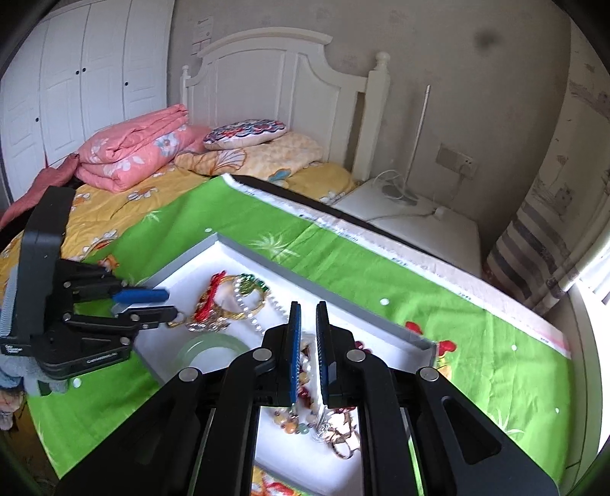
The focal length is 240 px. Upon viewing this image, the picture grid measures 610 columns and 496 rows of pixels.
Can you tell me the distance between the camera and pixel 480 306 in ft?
0.900

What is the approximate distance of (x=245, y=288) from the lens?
0.251 meters

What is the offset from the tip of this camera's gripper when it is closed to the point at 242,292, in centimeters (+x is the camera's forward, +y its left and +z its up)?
(11.7, 7.1, -0.7)

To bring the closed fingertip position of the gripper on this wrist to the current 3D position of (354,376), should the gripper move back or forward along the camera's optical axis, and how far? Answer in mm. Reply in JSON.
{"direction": "back", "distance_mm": 63}

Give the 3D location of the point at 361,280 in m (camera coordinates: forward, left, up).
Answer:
(0.296, -0.069, -0.036)

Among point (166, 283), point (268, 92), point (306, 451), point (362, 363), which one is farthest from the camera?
point (268, 92)

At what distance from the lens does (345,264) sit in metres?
0.316

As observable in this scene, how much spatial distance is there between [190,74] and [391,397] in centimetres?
204.1

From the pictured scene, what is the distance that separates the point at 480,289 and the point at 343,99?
35.43 inches

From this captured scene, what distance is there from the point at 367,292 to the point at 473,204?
2.716 feet

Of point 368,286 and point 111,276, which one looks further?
point 368,286

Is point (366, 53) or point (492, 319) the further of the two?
point (366, 53)

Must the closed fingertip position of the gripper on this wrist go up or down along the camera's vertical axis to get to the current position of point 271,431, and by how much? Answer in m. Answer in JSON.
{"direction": "down", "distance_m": 0.109}

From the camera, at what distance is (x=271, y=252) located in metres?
0.319

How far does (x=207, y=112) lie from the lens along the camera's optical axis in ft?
4.296

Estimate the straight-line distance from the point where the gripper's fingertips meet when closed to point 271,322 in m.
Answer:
0.115

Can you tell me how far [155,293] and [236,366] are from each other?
0.182 m

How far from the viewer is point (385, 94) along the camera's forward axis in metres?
0.742

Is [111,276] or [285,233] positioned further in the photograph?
[285,233]

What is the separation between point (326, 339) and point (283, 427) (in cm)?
12.5

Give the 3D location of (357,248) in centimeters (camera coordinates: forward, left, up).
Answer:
(34.5, -7.5, 0.6)

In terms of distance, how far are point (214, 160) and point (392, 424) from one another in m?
0.983

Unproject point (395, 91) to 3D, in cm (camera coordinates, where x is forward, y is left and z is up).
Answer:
(73.3, -35.3, 64.3)

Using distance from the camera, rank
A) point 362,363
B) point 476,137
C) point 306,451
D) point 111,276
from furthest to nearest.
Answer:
point 476,137 > point 111,276 > point 306,451 > point 362,363

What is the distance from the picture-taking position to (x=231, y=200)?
41.2 cm

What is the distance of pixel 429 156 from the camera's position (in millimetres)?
801

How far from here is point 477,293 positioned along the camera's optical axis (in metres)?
0.293
